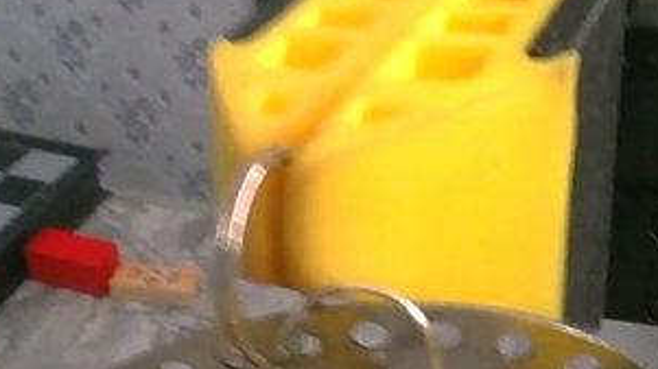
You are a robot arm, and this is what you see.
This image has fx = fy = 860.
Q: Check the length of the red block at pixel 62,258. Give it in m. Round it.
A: 0.07
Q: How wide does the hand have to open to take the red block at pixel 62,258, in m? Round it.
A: 0.04
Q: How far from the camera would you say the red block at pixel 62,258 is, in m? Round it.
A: 0.62
